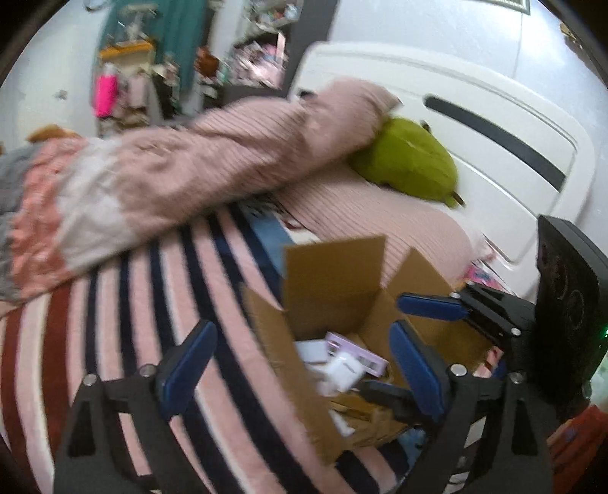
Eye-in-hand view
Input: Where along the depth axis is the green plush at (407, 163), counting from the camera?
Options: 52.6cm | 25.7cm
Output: 52.6cm
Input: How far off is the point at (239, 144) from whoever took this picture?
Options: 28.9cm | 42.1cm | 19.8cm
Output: 42.1cm
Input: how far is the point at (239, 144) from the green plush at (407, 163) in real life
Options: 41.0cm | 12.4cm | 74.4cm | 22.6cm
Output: 41.0cm
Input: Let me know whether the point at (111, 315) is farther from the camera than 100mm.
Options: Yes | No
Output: Yes
